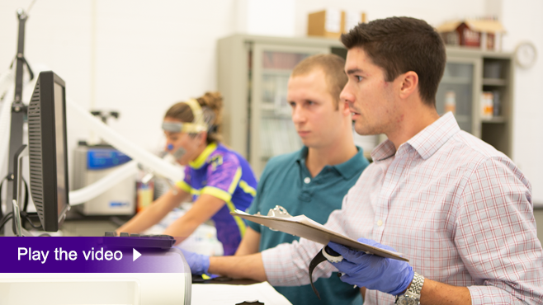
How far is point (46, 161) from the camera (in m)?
1.041
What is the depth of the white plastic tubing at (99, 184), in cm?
239.5
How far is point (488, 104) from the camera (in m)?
4.496
